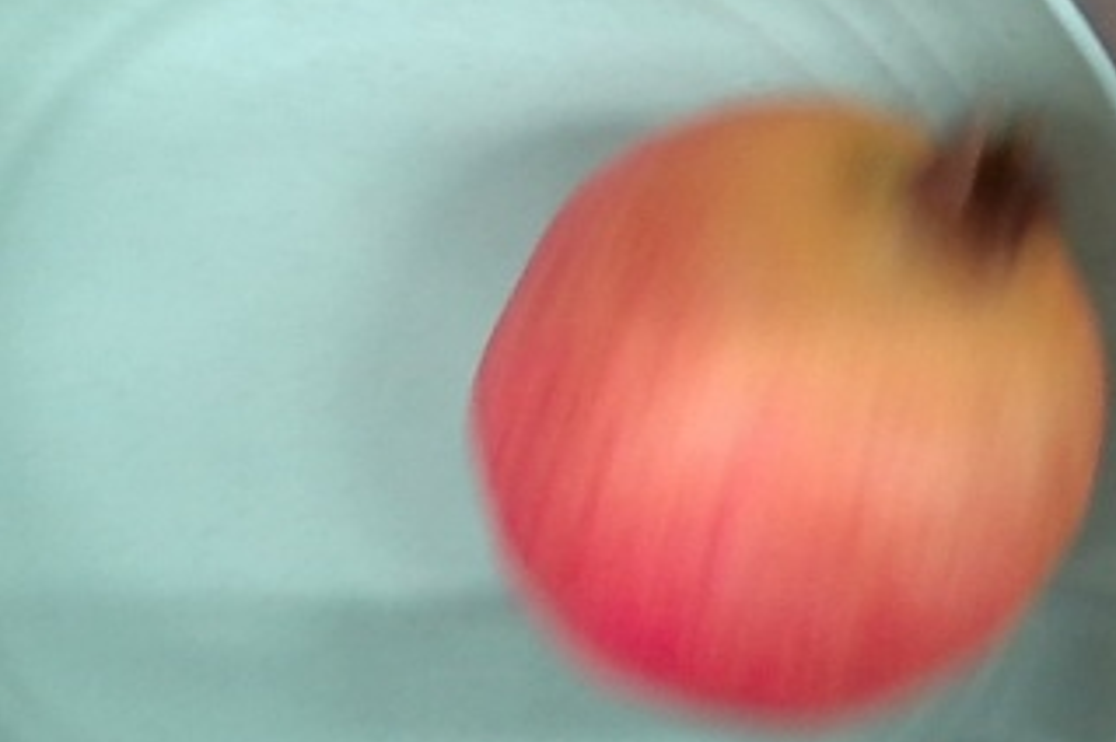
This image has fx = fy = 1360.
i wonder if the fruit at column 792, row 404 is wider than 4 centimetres Yes.
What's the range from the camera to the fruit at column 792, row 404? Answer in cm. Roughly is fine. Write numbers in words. Sixteen centimetres.
